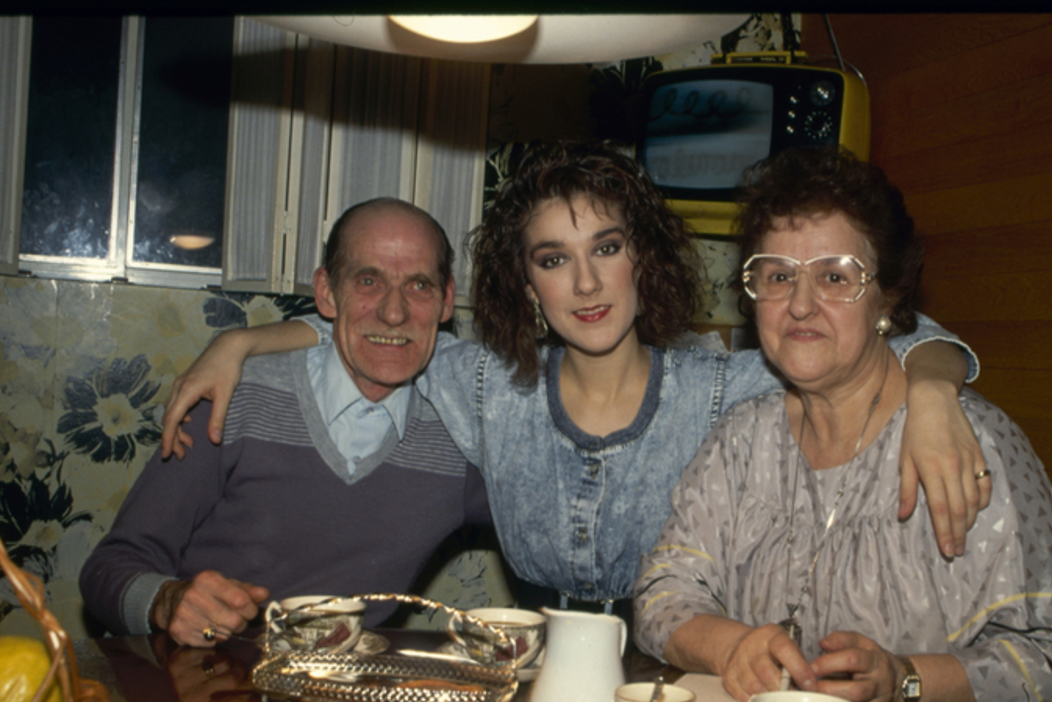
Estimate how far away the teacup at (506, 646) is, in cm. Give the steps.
Edges: (447, 626), (544, 643)
Physical span ≈ 13.6 cm
Span in pixels = sqrt((544 - 447)^2 + (643 - 626)^2) = 98 px
Focal length ≈ 880 px
Depth = focal length * physical span / span in pixels = 880 * 13.6 / 98 = 122.1 cm
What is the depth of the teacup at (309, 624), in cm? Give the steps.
Edges: (264, 619), (362, 627)
Physical span ≈ 13.5 cm
Span in pixels = sqrt((362 - 264)^2 + (627 - 619)^2) = 98 px
Depth = focal length * physical span / span in pixels = 880 * 13.5 / 98 = 121.2 cm
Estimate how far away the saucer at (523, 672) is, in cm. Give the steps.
Edges: (439, 649), (544, 657)
Physical span ≈ 15.1 cm
Span in pixels = sqrt((544 - 439)^2 + (657 - 649)^2) = 105 px
Depth = focal length * physical span / span in pixels = 880 * 15.1 / 105 = 126.6 cm
